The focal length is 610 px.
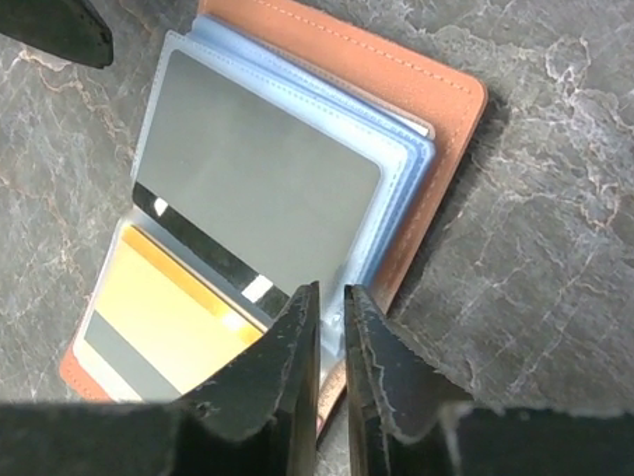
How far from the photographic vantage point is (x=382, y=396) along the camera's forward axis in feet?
0.261

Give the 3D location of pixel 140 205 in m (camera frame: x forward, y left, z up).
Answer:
(0.201, 0.058, 0.011)

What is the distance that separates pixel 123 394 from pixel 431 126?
0.445 feet

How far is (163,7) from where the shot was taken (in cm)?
21.8

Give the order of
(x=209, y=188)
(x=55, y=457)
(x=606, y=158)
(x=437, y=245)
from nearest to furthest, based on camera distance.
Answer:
(x=55, y=457) → (x=606, y=158) → (x=437, y=245) → (x=209, y=188)

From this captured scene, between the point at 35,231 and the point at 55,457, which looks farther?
the point at 35,231

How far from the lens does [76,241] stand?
0.242 meters

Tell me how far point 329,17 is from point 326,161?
0.142ft

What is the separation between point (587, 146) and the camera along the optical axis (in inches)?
5.53

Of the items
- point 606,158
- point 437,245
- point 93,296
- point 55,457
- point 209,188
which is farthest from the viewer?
point 93,296

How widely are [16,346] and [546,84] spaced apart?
234 millimetres

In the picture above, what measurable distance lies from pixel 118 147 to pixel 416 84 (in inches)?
4.92

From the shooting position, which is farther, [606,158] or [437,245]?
[437,245]

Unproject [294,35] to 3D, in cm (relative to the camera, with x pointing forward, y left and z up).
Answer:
(17.4, 0.6, 5.8)

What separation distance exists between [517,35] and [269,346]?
10.2cm

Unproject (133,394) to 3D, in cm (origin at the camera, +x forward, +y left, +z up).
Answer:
(20.5, 6.1, -5.2)

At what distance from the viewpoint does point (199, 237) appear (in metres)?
0.186

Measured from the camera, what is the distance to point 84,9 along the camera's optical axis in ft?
0.621

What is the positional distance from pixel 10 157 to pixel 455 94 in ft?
0.674

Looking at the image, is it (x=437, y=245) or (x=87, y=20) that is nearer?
(x=437, y=245)

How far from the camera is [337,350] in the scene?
162 millimetres

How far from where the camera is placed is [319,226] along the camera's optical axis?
0.525ft

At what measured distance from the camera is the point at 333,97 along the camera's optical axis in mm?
158
